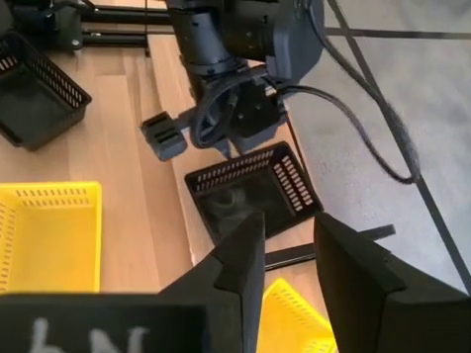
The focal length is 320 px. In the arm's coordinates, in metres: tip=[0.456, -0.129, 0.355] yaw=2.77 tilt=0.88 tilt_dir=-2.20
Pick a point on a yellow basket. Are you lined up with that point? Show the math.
Yellow basket: pixel (41, 247)
Going straight down, the gripper lands at: (177, 314)
Offset right in the picture ≈ -0.178 m
Offset up in the picture ≈ 0.071 m
Picture right, in the arm's axes = (cos(yaw), sin(yaw)) = (cos(2.77), sin(2.77)) = (-0.932, 0.363)
Picture up, in the arm's axes = (-sin(yaw), cos(yaw)) = (-0.363, -0.932)
Move = offset right × picture right + offset up × picture up = -0.178 × (-0.932, 0.363) + 0.071 × (-0.363, -0.932) = (0.140, -0.131) m
Target = tip + move = (0.456, -0.129) + (0.140, -0.131) = (0.596, -0.260) m
Distance to move = √(0.140² + (-0.131)²) = 0.192 m
Lined up (within 0.02 m)? 0.192 ≥ 0.02, so no
